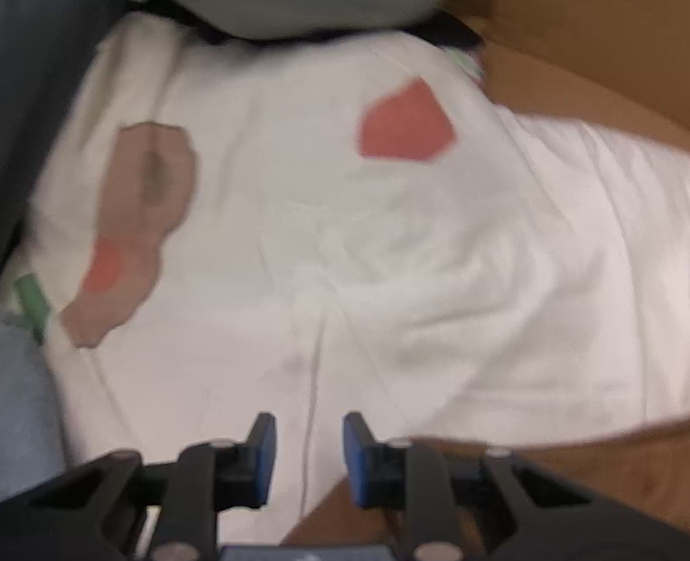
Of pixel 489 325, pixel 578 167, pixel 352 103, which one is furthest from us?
pixel 578 167

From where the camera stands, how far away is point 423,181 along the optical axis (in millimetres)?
261

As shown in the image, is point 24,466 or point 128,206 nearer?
point 24,466

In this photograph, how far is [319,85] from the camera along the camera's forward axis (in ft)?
0.873

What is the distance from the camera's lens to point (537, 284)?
0.814 feet

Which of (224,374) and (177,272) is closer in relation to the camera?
(224,374)

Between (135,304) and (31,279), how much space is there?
0.095m

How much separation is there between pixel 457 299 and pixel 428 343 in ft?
0.101

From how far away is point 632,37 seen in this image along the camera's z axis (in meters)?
0.357

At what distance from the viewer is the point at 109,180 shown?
0.842 feet

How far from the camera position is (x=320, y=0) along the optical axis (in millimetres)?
254

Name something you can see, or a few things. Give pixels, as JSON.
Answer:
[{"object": "shirt", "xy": [583, 472]}]

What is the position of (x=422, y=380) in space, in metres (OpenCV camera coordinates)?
(0.040, 0.051, 0.222)

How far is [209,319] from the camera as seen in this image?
0.775 feet

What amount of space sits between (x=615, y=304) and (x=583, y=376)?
5.6cm

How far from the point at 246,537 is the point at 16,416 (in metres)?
0.138

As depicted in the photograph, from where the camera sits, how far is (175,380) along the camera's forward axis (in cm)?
21.9

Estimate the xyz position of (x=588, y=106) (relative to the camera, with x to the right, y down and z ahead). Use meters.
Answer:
(0.260, -0.186, 0.397)
